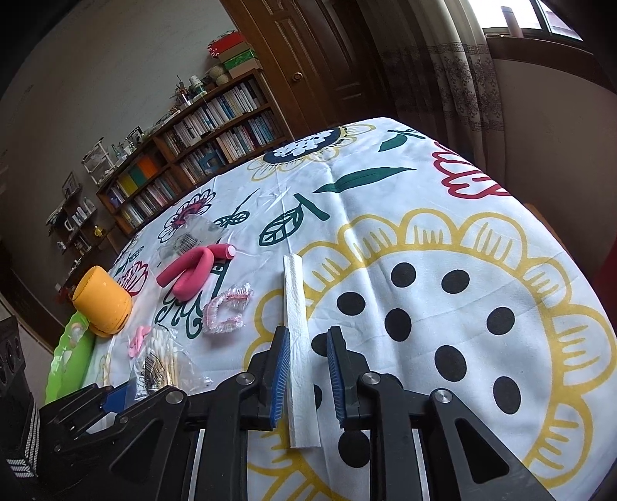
Report the depth value at the spot at pixel (x=234, y=344).
Options: 0.16 metres | 0.23 metres

0.16 metres

Range to the spot at pixel (x=260, y=306)?
Options: 0.63 metres | 0.17 metres | 0.33 metres

0.17 metres

If you measured from the camera, would the spot at pixel (x=434, y=219) or the spot at pixel (x=382, y=78) be closer?
Options: the spot at pixel (x=434, y=219) | the spot at pixel (x=382, y=78)

the spot at pixel (x=434, y=219)

How far is the spot at pixel (x=260, y=306) away from the spot at pixel (x=277, y=199)?
Options: 0.16 metres | 1.28 metres | 0.63 metres | 0.31 metres

0.16 metres

depth check: the spot at pixel (x=434, y=295) beyond the spot at pixel (x=277, y=199)?
Options: No | Yes

No

